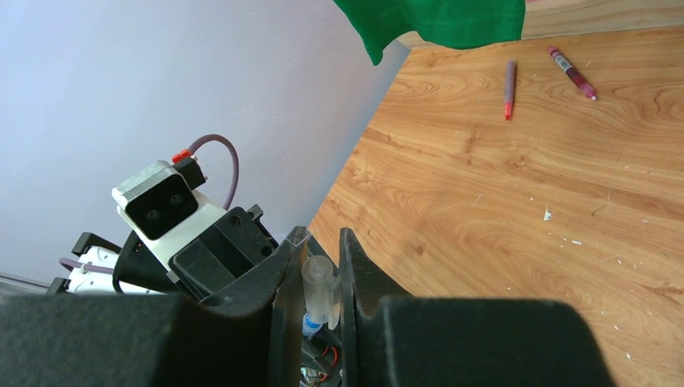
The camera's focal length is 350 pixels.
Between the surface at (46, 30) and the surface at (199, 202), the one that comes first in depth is the surface at (199, 202).
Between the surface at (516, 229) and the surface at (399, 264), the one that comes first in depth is the surface at (516, 229).
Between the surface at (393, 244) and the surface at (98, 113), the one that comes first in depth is the surface at (393, 244).
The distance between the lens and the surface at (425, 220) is 50.3 cm.
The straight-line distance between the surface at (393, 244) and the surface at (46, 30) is 65.8 cm.
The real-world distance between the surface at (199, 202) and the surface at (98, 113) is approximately 51.2 cm.
